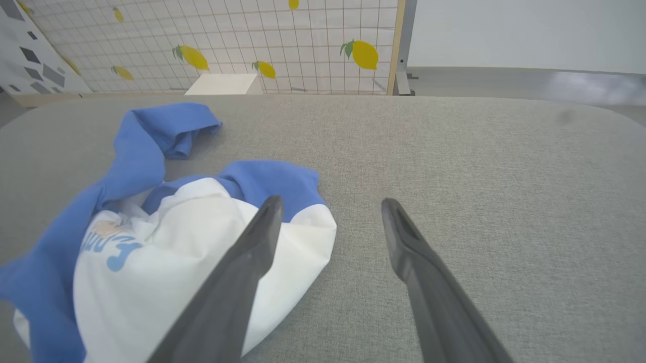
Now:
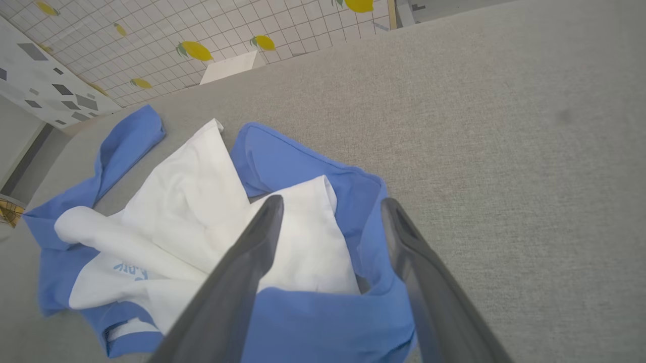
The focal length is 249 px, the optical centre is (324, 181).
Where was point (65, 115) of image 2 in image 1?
[23, 82]
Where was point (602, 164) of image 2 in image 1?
[602, 277]
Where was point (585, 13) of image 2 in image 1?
[579, 127]
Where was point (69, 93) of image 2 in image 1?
[37, 61]
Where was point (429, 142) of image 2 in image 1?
[443, 220]
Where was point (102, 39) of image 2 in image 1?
[95, 18]
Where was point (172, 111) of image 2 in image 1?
hidden
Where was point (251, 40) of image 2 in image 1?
[253, 63]
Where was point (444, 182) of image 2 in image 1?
[457, 268]
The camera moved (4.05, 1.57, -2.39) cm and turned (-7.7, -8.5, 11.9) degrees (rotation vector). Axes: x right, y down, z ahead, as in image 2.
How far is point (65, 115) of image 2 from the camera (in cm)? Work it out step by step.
Same point in image 1: (23, 82)
Lens distortion: too large to triangulate
Estimated depth: about 114.3 cm
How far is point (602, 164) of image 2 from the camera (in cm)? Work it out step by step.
Same point in image 1: (602, 277)
Lens distortion: too large to triangulate
Estimated depth: about 17.4 cm
